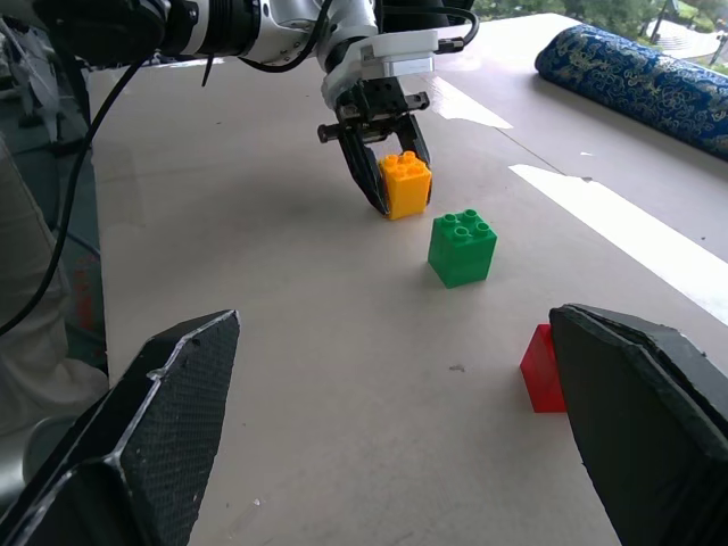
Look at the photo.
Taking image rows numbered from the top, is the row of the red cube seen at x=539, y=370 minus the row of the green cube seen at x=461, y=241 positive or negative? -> Positive.
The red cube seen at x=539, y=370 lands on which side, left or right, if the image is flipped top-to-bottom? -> Right.
